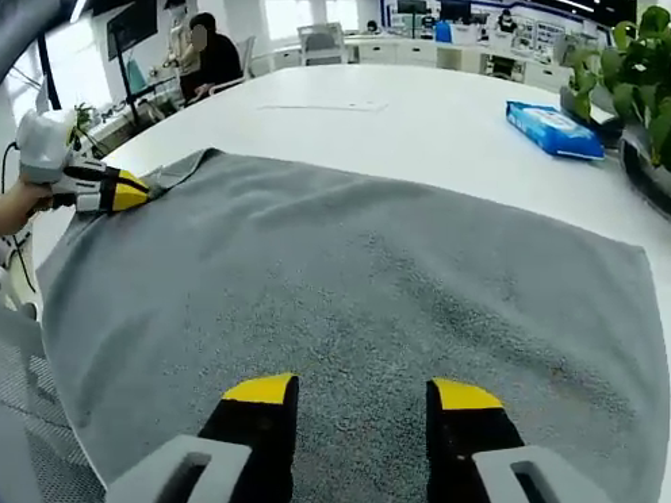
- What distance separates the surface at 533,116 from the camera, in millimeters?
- It's roughly 328mm from the lens.
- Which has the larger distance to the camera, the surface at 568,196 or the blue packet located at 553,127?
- The blue packet located at 553,127, it's more distant.
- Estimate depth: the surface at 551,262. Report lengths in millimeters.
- 171mm, roughly.
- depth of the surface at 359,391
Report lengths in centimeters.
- Its depth is about 13.3cm.
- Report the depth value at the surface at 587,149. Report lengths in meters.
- I'd estimate 0.267m.
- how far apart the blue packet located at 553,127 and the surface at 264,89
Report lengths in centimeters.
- It's about 77.9cm.
